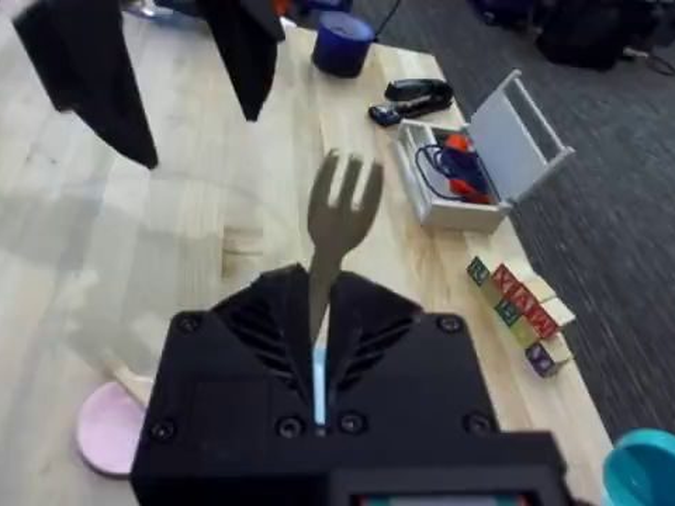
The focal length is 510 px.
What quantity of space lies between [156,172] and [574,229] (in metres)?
2.109

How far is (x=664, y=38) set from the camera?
3.958 meters

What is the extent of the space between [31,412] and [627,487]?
440 mm

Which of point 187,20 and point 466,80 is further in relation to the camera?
point 466,80

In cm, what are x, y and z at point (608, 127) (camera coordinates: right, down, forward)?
(159.1, -74.4, 309.5)

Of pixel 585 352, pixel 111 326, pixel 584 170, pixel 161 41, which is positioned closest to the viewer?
pixel 111 326

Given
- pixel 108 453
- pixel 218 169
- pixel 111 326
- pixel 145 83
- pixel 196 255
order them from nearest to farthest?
1. pixel 108 453
2. pixel 111 326
3. pixel 196 255
4. pixel 218 169
5. pixel 145 83

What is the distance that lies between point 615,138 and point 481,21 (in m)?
1.293

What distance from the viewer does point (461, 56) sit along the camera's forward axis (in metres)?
3.187

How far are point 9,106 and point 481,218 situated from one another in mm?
619

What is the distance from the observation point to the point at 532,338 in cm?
58.5

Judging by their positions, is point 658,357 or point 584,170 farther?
point 584,170

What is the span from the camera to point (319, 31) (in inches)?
34.10

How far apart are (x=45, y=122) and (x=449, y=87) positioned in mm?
636

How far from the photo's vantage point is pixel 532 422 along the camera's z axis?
53.7 cm

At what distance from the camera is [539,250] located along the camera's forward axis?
7.027 feet

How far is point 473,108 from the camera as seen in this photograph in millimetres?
2788

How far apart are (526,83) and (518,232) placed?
56.81 inches

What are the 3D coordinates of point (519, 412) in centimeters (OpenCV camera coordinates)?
(18.6, 16.4, 54.0)

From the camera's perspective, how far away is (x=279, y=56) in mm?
882

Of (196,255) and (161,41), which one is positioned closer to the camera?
(196,255)

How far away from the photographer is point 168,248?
547 mm

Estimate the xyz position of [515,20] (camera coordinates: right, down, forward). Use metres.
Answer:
(1.255, -1.653, 3.678)
